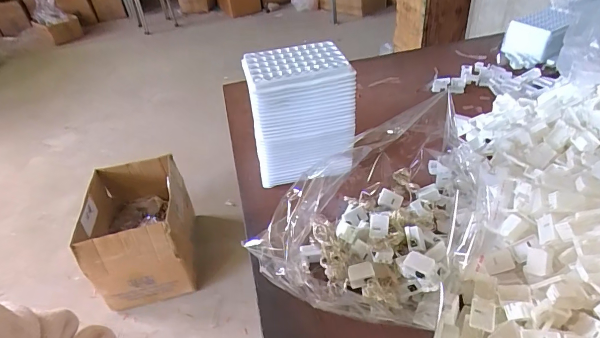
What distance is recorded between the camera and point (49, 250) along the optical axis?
5.174 ft

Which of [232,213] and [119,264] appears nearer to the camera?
[119,264]

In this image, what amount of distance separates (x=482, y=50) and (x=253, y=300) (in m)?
0.930

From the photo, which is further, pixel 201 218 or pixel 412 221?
pixel 201 218

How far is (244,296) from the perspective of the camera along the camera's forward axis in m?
1.214

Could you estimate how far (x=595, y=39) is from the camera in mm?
469

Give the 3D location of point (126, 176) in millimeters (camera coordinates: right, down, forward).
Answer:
(-604, 28, 1344)

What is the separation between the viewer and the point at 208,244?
1.417 meters

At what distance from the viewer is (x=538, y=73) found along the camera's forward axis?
2.296 ft

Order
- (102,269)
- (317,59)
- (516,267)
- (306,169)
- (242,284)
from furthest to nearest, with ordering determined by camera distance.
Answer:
(242,284)
(102,269)
(306,169)
(317,59)
(516,267)

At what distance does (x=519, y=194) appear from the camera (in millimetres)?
400

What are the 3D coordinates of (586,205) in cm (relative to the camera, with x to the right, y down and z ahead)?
(25.5, 3.2, 34.2)

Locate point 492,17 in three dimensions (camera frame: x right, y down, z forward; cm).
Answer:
(61.3, -48.2, 122.1)

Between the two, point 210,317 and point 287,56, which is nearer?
point 287,56

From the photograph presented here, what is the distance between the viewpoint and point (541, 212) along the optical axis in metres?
0.366

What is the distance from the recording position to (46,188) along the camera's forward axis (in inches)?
68.47

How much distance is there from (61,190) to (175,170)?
69.8 cm

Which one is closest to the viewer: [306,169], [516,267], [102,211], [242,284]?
[516,267]

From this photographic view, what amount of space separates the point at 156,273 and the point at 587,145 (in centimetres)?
109.2

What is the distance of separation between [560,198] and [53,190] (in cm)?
191.3

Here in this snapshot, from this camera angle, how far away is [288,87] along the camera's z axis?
45.2 centimetres

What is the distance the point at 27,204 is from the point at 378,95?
1711mm

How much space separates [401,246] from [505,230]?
11.3 cm
